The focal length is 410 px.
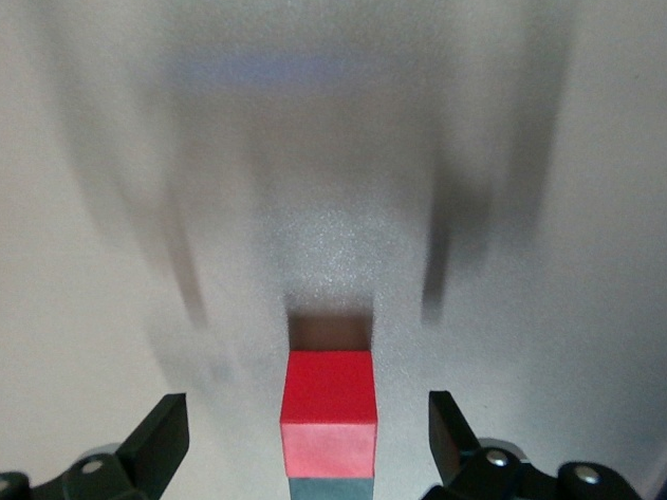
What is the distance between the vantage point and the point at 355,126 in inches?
5.02

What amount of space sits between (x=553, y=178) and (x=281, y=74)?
9.4 cm

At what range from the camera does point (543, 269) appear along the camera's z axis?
153 mm

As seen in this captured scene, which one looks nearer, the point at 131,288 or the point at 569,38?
the point at 569,38

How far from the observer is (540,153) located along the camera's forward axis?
131mm

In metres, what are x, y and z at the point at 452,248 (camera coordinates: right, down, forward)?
(0.044, 0.000, 0.149)

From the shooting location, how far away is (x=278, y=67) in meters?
0.119

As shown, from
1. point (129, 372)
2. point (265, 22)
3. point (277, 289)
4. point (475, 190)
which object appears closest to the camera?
point (265, 22)

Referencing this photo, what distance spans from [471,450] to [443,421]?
0.049 ft

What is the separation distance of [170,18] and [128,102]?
0.028 meters

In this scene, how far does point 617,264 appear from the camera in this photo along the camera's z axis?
152 millimetres

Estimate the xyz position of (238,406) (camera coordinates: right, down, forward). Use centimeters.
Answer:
(-4.5, 7.4, 19.4)

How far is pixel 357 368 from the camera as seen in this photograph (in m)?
0.167

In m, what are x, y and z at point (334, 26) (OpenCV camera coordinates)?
(0.000, -0.062, 0.114)

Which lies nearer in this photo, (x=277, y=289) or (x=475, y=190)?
(x=475, y=190)

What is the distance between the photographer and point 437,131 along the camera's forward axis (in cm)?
12.8

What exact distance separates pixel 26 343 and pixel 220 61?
14.8 cm

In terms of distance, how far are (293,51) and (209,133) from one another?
3.6 cm

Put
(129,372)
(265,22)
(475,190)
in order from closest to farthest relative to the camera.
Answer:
1. (265,22)
2. (475,190)
3. (129,372)

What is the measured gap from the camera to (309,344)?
0.174 meters

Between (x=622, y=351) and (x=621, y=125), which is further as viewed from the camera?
(x=622, y=351)

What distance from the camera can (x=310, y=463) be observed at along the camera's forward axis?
0.155 m

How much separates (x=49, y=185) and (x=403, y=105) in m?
0.121
